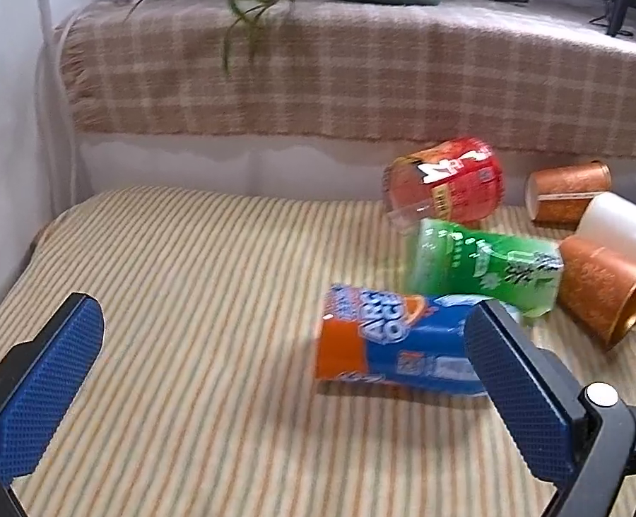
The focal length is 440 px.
lens-to-green cup @ <483, 266> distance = 30.5 centimetres.
which farther the blue-and-orange cup @ <391, 351> or the white cup @ <629, 229> = The white cup.
lens-to-point at <428, 1> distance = 42.6 centimetres.
range to the striped mat @ <172, 295> = 34.6 centimetres.
nearest pick (the point at <540, 19>, the red cup @ <449, 182>) = The red cup @ <449, 182>.
